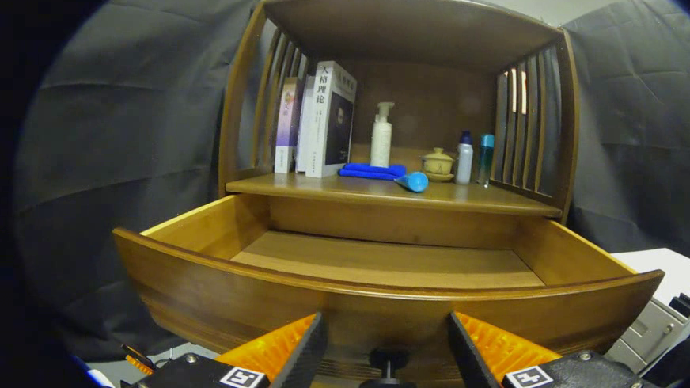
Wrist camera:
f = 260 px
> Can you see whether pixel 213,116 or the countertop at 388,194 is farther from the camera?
pixel 213,116
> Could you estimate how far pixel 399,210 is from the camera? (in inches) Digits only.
17.3
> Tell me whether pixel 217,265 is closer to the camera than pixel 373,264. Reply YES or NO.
YES
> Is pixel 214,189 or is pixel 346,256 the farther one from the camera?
pixel 214,189
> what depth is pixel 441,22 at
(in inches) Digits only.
14.1
